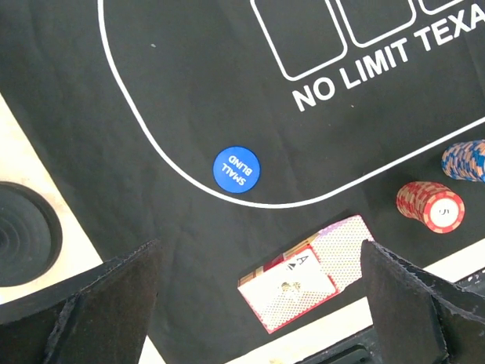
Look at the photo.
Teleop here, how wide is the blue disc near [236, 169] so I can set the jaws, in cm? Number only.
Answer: 4.8
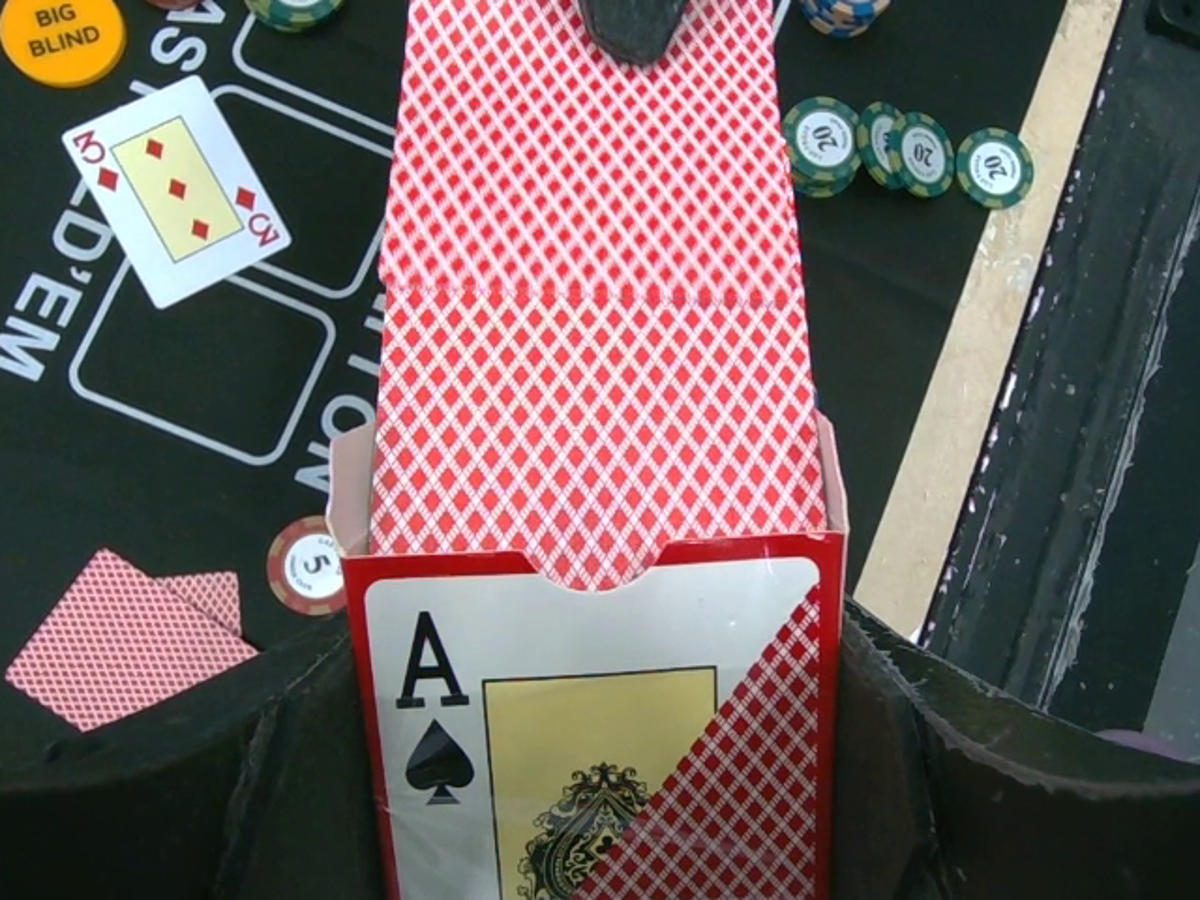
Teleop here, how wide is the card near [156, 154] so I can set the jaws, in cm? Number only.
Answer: 6.3
